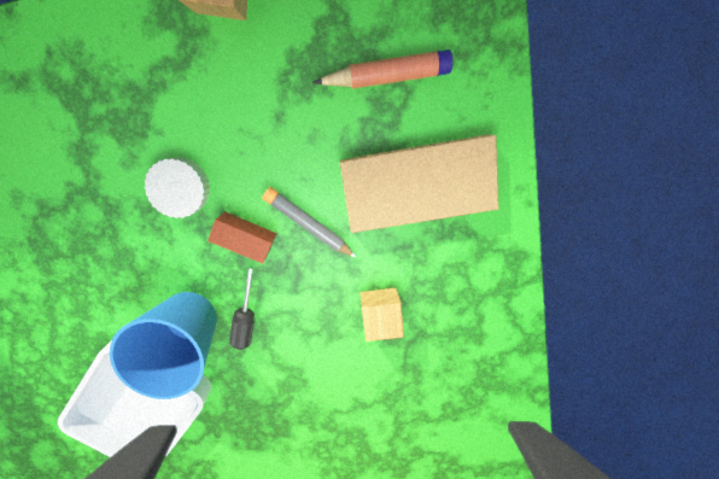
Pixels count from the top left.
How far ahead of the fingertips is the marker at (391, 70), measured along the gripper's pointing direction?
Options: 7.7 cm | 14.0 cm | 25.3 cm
25.3 cm
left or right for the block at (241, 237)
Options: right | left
left
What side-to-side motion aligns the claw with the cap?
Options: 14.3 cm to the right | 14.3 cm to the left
14.3 cm to the left
